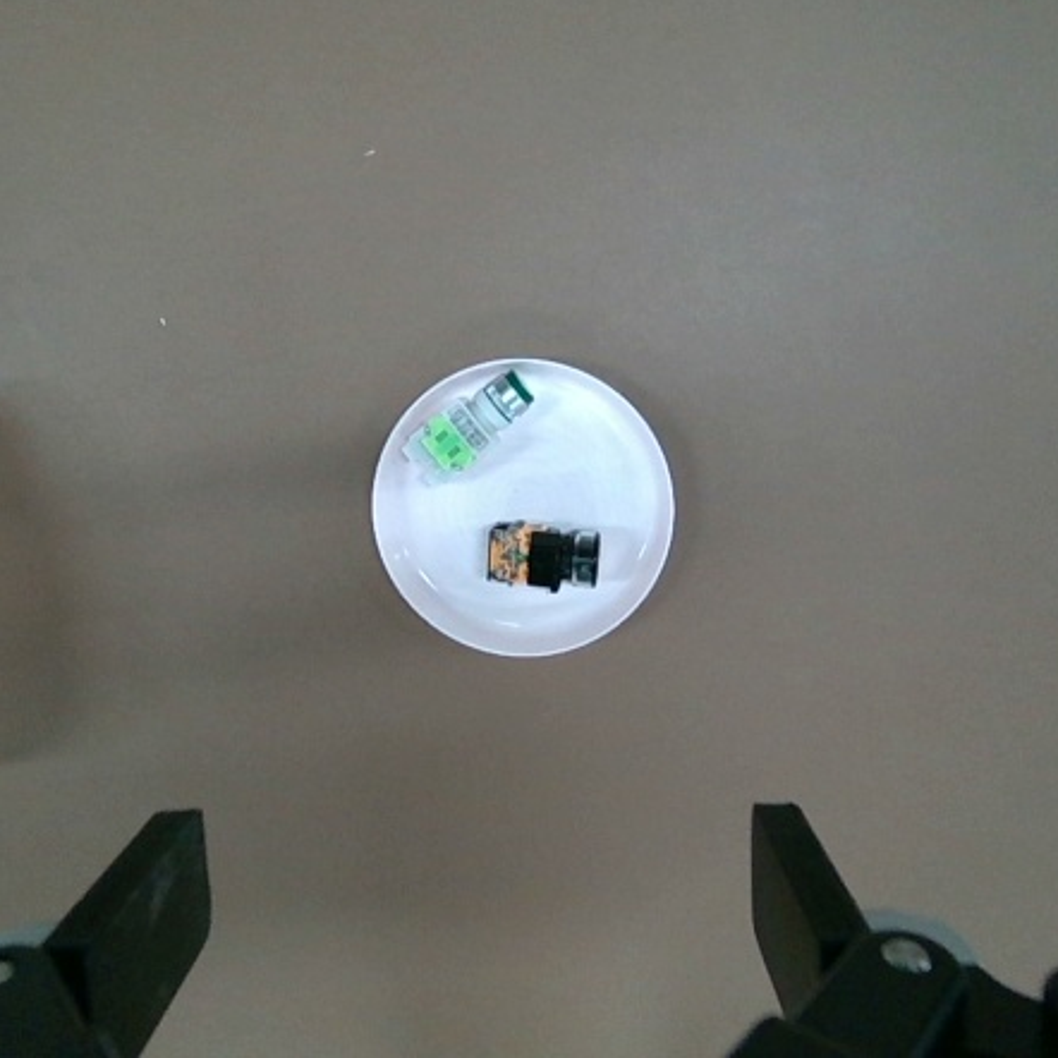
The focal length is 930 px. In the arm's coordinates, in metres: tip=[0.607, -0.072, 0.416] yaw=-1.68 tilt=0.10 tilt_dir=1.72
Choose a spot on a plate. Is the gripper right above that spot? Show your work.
Plate: at (578, 460)
Going straight down, the gripper lands at: (577, 491)
Error right in the image: about 0.001 m
Error up in the image: about 0.019 m
Image right, in the arm's axes = (cos(yaw), sin(yaw)) = (cos(-1.68), sin(-1.68)) = (-0.109, -0.994)
Image up, in the arm's axes = (-sin(yaw), cos(yaw)) = (0.994, -0.109)
Move = error right * image right + error up * image up = 0.001 * (-0.109, -0.994) + 0.019 * (0.994, -0.109) = (0.019, -0.003) m
Goal = tip + move = (0.607, -0.072) + (0.019, -0.003) = (0.626, -0.075) m
Length of the move = sqrt(0.019^2 + (-0.003)^2) = 0.019 m
Lined up (within 0.02 m)? 0.019 < 0.02, so yes
